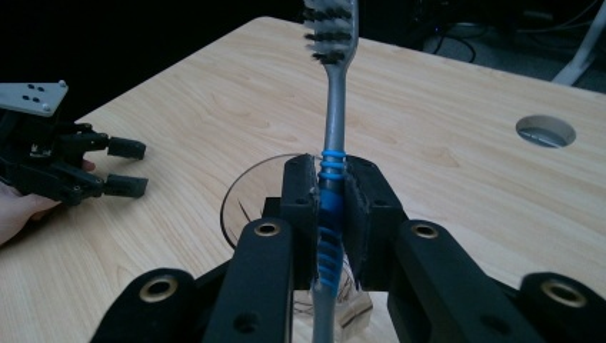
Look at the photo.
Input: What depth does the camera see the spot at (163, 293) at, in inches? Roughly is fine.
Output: 2
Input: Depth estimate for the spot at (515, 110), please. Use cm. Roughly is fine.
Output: 34
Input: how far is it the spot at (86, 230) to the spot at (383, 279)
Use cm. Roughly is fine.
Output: 36
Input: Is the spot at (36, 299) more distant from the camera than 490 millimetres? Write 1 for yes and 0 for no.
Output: 0
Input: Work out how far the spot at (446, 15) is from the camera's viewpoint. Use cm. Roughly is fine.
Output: 165
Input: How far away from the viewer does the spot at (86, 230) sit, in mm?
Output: 331
